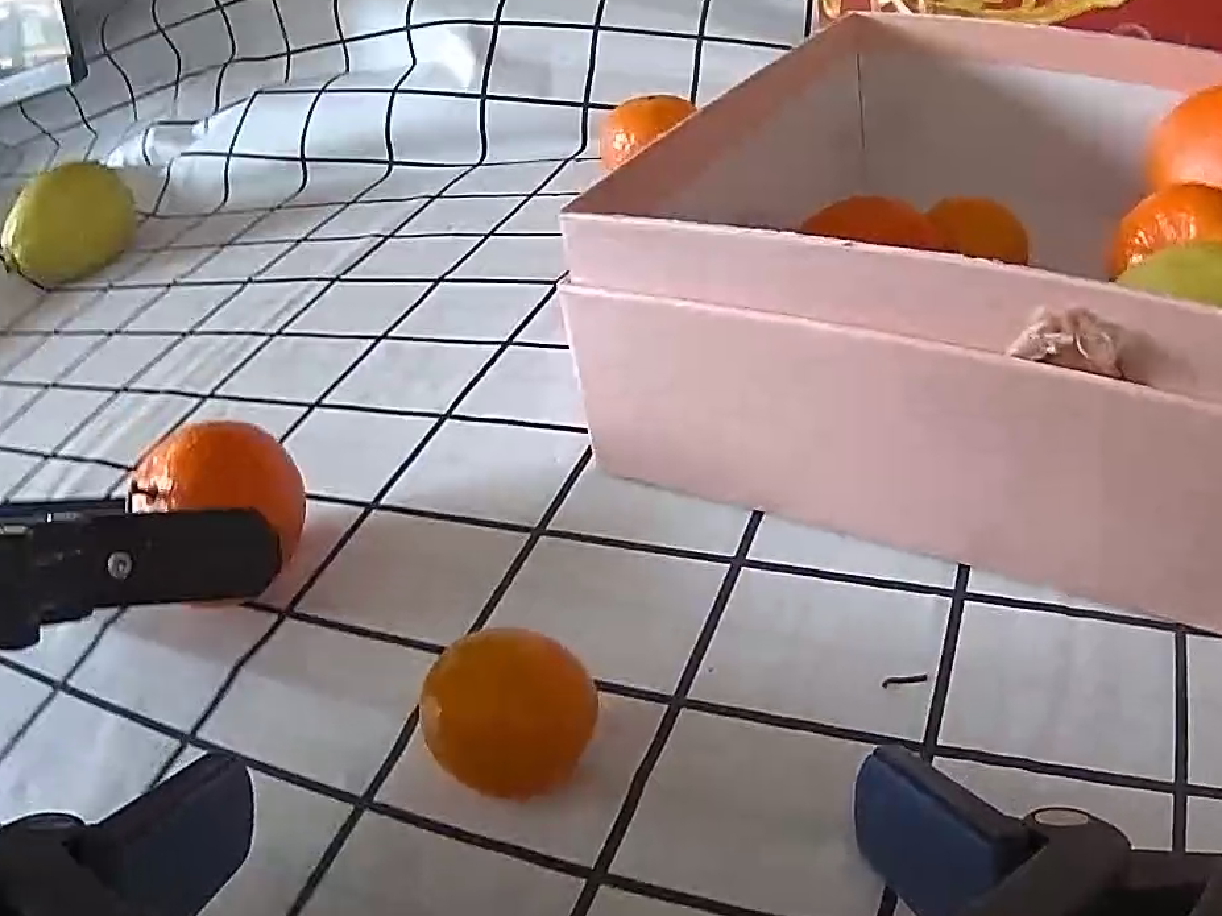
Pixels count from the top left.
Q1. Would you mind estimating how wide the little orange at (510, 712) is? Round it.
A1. 3 cm.

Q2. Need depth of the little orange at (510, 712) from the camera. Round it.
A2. 16 cm.

